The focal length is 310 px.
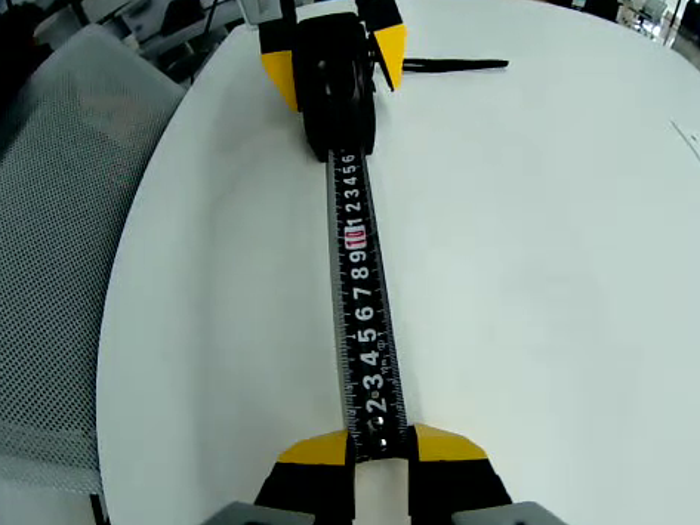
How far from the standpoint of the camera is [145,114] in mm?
275

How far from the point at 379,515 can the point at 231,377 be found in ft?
0.31

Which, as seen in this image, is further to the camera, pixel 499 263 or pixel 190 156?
pixel 190 156

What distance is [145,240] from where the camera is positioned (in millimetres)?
200

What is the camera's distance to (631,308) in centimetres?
11.8

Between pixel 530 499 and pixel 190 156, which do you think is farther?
pixel 190 156

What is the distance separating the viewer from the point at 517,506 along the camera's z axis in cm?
4.6

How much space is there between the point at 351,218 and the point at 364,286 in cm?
3.9

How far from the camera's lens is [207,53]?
1.26 meters

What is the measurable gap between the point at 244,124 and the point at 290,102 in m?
0.07

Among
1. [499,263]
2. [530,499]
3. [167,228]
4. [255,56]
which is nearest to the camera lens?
[530,499]

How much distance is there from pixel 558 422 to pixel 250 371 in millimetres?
147

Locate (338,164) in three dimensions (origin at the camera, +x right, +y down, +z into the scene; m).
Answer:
(-0.008, -0.057, 0.176)

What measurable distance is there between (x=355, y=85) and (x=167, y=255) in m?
0.16

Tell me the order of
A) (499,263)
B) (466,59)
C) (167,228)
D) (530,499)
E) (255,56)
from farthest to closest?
(255,56) > (466,59) > (167,228) > (499,263) > (530,499)

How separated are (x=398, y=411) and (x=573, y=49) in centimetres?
46.7

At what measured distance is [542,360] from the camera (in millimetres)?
119

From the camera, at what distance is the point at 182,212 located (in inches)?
8.01

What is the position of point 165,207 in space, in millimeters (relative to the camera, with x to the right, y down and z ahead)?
(-145, -44, 211)

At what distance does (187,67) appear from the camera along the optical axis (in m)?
1.24

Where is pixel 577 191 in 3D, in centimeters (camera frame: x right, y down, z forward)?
(14.3, -4.9, 15.8)

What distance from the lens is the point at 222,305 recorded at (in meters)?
0.16
